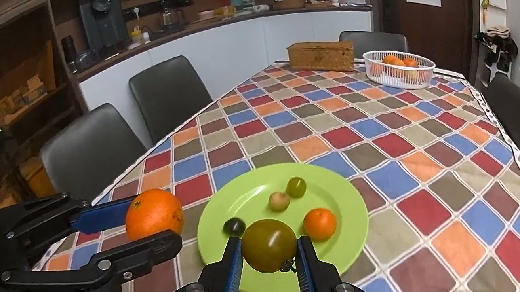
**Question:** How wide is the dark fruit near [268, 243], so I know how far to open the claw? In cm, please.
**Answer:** About 2.8 cm across.

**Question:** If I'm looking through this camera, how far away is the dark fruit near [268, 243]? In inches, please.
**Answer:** It's 4.5 in away.

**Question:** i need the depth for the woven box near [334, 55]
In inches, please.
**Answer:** The depth is 31.8 in.

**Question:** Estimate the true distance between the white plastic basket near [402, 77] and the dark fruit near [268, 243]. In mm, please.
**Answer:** That's roughly 736 mm.

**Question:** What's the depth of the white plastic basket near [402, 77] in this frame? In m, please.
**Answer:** That's 0.622 m.

